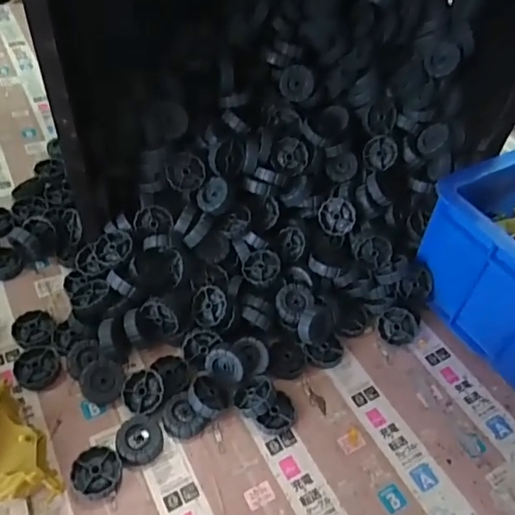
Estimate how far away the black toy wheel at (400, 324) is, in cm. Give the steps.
Opposite edges: (377, 326), (419, 326)
Physical size ≈ 4.3 cm
Apparent size = 419 − 377 = 42 px
Focal length ≈ 500 px
Depth = focal length × physical size ÷ apparent size = 500 × 4.3 ÷ 42 = 51.2 cm
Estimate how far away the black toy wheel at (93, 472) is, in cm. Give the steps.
Opposite edges: (96, 445), (96, 499)
Physical size ≈ 4.3 cm
Apparent size = 499 − 445 = 54 px
Depth = focal length × physical size ÷ apparent size = 500 × 4.3 ÷ 54 = 39.8 cm
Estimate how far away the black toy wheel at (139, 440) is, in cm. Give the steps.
Opposite edges: (139, 415), (139, 465)
Physical size ≈ 4.2 cm
Apparent size = 465 − 415 = 50 px
Depth = focal length × physical size ÷ apparent size = 500 × 4.2 ÷ 50 = 42.0 cm
